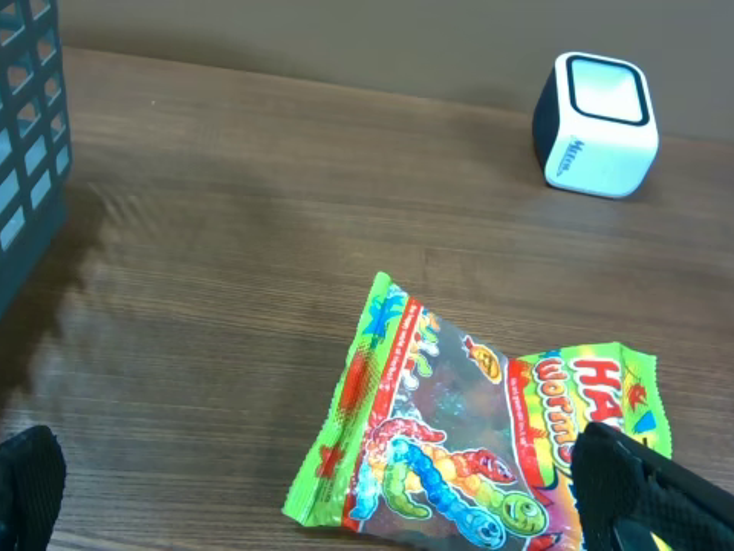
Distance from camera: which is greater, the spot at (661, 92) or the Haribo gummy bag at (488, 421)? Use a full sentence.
Out of the spot at (661, 92) and the Haribo gummy bag at (488, 421), the one further from the camera is the spot at (661, 92).

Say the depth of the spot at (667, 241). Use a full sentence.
The range from the camera to the spot at (667, 241) is 45.2 cm.

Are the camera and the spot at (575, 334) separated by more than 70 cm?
no

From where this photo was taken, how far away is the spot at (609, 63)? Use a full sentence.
The estimated depth of the spot at (609, 63) from the camera is 50.0 cm.

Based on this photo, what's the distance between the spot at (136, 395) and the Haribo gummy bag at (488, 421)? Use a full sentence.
A straight line from the spot at (136, 395) to the Haribo gummy bag at (488, 421) would be 17.9 cm long.

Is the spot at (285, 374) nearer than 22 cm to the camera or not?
no

